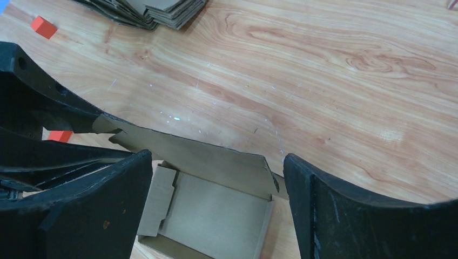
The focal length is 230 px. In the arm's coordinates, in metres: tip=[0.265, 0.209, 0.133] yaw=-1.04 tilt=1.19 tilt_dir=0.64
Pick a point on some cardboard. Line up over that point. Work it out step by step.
Cardboard: at (209, 216)
Where the gripper would land: (251, 174)
Offset right in the picture ≈ -0.049 m
Offset up in the picture ≈ -0.044 m
Picture right, in the arm's axes = (cos(yaw), sin(yaw)) = (cos(-1.04), sin(-1.04)) = (0.506, -0.862)
Picture up, in the arm's axes = (-sin(yaw), cos(yaw)) = (0.862, 0.506)
Move = offset right · picture right + offset up · picture up = -0.049 · (0.506, -0.862) + (-0.044) · (0.862, 0.506) = (-0.063, 0.020) m
New position = tip + move = (0.265, 0.209) + (-0.063, 0.020) = (0.202, 0.229) m
Distance to move = √((-0.063)² + 0.020²) = 0.066 m
Lined up before moving (within 0.02 m)? 0.066 ≥ 0.02, so no
